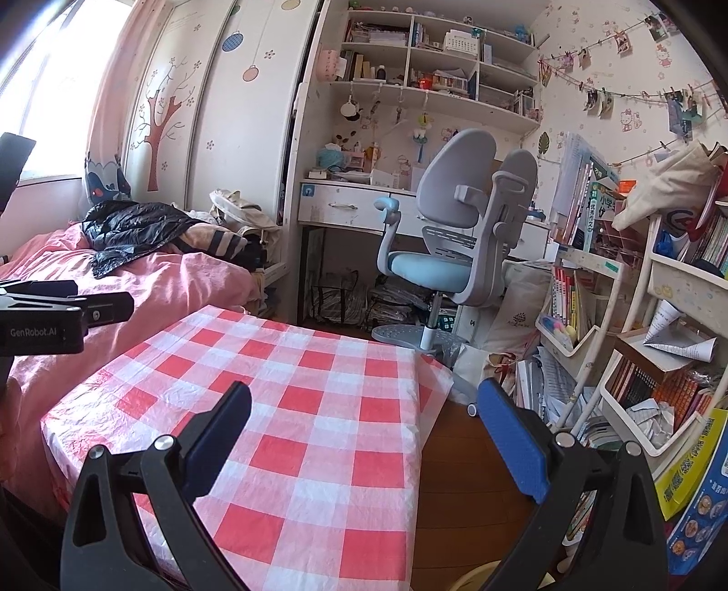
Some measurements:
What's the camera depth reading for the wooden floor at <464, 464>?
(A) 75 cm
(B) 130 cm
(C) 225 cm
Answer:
A
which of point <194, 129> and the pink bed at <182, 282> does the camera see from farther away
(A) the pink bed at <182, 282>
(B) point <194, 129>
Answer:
B
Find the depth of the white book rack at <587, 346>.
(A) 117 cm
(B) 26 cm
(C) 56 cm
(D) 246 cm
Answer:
C
